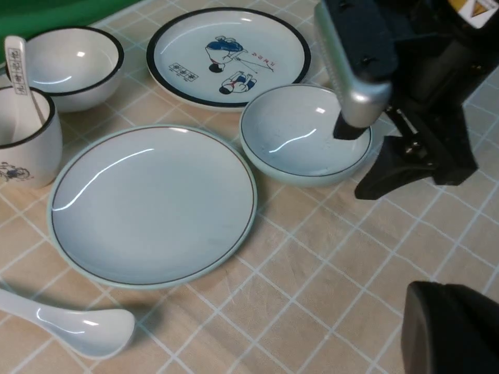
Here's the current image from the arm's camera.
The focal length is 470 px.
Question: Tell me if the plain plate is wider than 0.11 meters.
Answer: Yes

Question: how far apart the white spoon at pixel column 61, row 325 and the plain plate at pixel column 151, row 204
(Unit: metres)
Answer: The vector from the white spoon to the plain plate has a length of 0.125 meters.

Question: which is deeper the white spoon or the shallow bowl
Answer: Seen from the camera, of the white spoon and the shallow bowl the further one is the shallow bowl.

